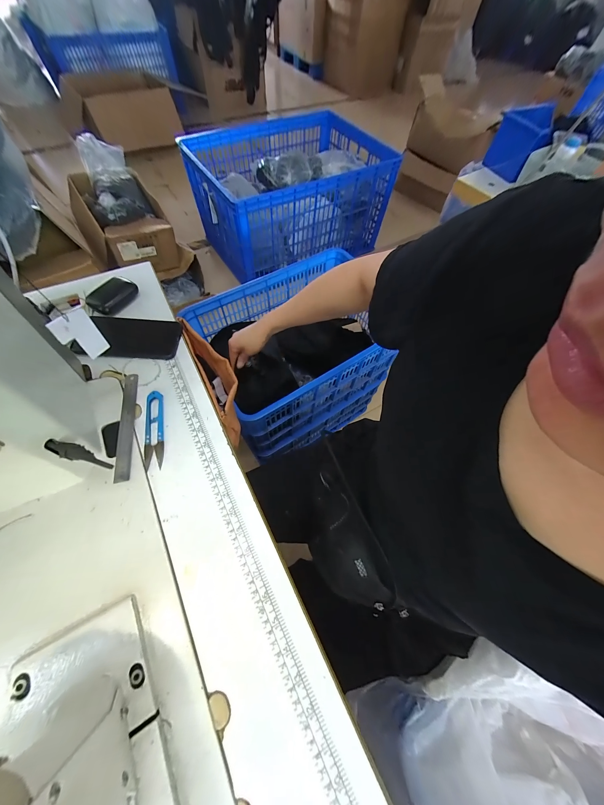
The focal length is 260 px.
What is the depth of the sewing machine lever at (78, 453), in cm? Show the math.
Edge pixels: (45, 449), (109, 463)
Real size ≈ 7.1 cm
Size in the image = √((109 − 45)² + (463 − 449)²) = 66 px
Depth = focal length × real size ÷ size in the image = 260 × 7.1 ÷ 66 = 28.0 cm
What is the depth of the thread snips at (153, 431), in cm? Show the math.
Edge pixels: (158, 391), (158, 468)
Real size ≈ 10.9 cm
Size in the image = 468 − 391 = 77 px
Depth = focal length × real size ÷ size in the image = 260 × 10.9 ÷ 77 = 36.8 cm
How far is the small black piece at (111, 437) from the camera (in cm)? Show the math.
Edge pixels: (112, 422), (109, 458)
Real size ≈ 5.0 cm
Size in the image = √((112 − 109)² + (458 − 422)²) = 36 px
Depth = focal length × real size ÷ size in the image = 260 × 5.0 ÷ 36 = 36.1 cm
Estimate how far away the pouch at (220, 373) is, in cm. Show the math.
Edge pixels: (181, 318), (237, 448)
Real size ≈ 27.2 cm
Size in the image = √((237 − 181)² + (448 − 318)²) = 142 px
Depth = focal length × real size ÷ size in the image = 260 × 27.2 ÷ 142 = 49.8 cm
